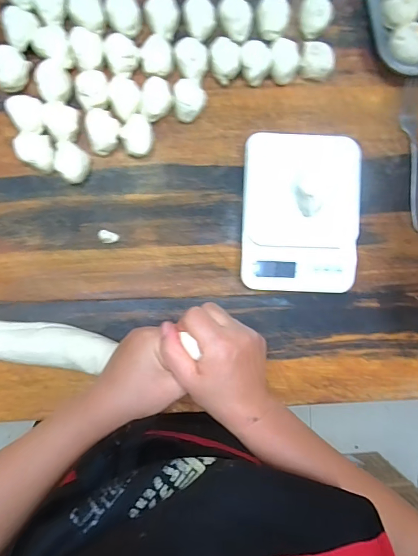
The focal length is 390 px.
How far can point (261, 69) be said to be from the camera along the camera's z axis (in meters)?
0.502

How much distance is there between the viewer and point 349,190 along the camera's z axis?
48.9cm

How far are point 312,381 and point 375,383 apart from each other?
90mm

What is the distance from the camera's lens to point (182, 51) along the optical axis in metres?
0.498

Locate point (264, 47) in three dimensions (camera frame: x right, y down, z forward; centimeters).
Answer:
(7.2, -30.1, 50.2)

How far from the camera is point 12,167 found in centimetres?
50.8

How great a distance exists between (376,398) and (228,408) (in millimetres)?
299

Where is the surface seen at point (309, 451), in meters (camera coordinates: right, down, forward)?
(0.089, 0.153, 0.340)

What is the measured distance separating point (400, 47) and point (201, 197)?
0.322m

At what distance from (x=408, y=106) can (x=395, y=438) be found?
127.5 centimetres

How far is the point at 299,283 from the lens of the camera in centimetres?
50.3

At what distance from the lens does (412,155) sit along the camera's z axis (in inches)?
20.81

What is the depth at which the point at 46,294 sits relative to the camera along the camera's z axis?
1.670ft

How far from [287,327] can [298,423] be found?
18.5 centimetres

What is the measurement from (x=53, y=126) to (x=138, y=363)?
0.334 metres

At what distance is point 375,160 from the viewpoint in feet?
1.744

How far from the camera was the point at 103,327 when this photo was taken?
0.509 metres

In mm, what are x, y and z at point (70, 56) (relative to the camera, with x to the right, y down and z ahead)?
(-177, -283, 492)
